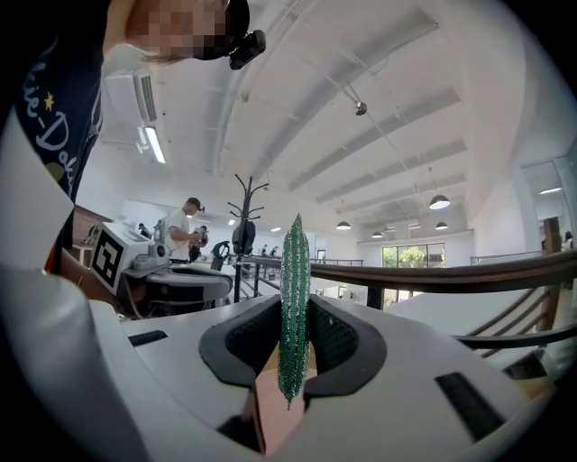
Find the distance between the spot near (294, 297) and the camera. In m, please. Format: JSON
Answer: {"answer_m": 0.09}
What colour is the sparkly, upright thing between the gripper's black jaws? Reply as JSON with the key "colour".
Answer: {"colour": "green"}
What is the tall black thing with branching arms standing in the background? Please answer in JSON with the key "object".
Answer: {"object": "coat rack"}
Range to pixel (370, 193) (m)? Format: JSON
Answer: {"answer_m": 4.44}
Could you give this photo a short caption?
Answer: Gripper view of a bright, high-ceilinged room
